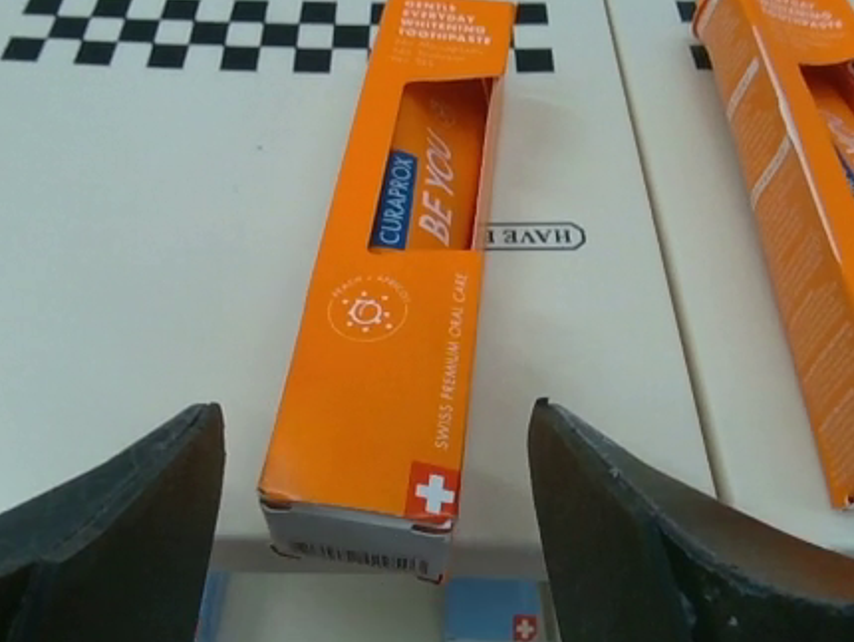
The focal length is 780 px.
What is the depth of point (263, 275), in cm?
20.8
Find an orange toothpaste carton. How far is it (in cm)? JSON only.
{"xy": [406, 263], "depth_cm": 16.4}
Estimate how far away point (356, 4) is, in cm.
27.3
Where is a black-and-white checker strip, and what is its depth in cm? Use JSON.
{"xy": [187, 30], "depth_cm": 26.7}
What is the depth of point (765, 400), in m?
0.183
